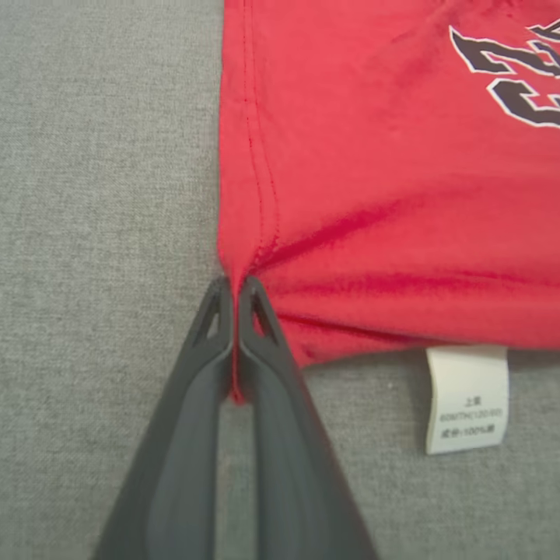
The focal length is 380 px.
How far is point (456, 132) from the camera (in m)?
0.171
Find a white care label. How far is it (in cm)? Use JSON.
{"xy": [465, 396], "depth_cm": 11.1}
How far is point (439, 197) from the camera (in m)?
0.148
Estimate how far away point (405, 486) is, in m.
0.107
